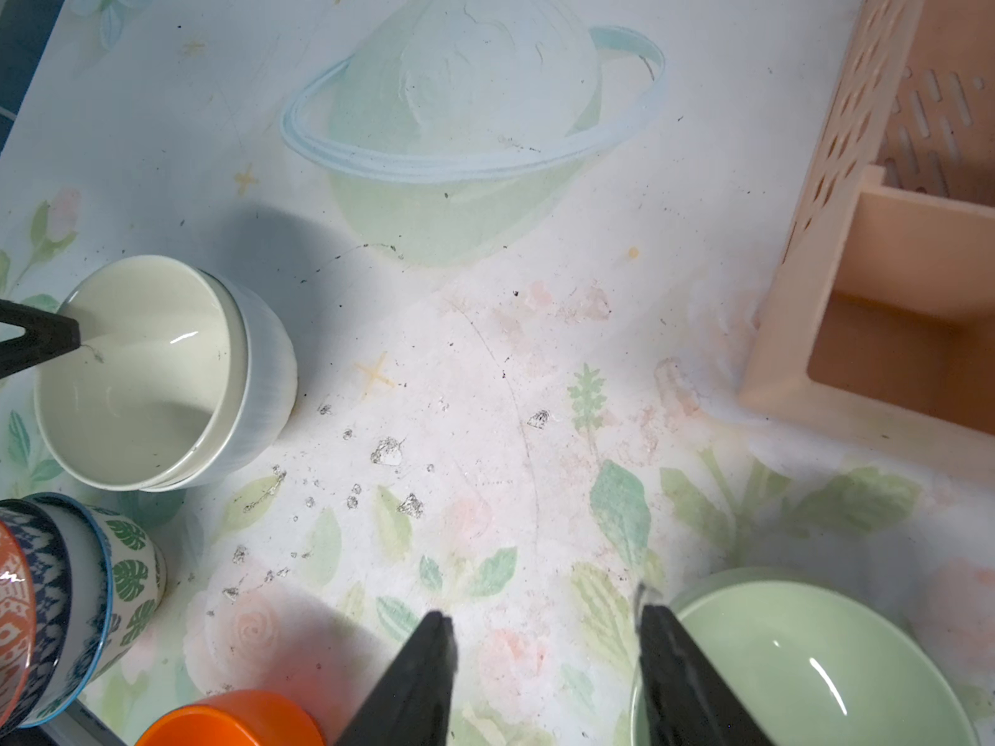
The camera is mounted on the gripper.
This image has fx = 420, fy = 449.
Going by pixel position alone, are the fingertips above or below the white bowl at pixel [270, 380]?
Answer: below
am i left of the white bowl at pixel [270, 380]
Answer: no
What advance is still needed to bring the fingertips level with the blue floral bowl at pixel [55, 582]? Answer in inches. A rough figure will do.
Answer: 3 inches
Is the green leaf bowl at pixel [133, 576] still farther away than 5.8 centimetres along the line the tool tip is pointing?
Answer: yes
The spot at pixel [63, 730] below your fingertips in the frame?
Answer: yes
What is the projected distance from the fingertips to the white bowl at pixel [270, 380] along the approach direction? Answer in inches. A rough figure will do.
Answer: 6 inches
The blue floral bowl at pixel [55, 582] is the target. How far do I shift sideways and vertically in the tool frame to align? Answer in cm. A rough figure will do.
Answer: left: 25 centimetres, down: 10 centimetres
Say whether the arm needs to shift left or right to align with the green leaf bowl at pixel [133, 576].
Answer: left
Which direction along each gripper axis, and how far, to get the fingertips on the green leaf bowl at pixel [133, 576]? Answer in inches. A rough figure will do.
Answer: left: 10 inches, down: 5 inches, forward: 4 inches
